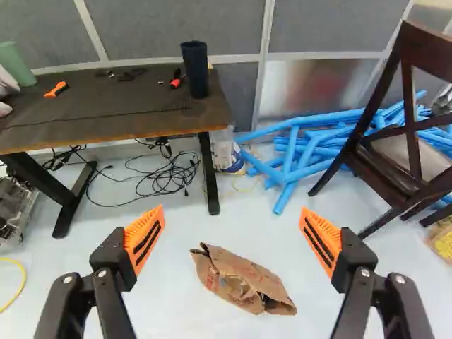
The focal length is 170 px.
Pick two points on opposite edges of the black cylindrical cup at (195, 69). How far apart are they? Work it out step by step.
Physical span ≈ 7.1 cm
Edge pixels: (185, 70), (206, 69)
Span in the image = √((206 − 185)² + (70 − 69)²) = 21 px
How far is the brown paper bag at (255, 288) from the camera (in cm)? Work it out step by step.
Physical span ≈ 37.3 cm
Edge pixels: (192, 257), (297, 310)
Span in the image = √((297 − 192)² + (310 − 257)²) = 118 px
Depth = focal length × physical span ÷ span in the image = 170 × 37.3 ÷ 118 = 53.7 cm
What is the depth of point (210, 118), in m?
0.574
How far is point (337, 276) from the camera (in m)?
0.117
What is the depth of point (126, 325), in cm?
7.9
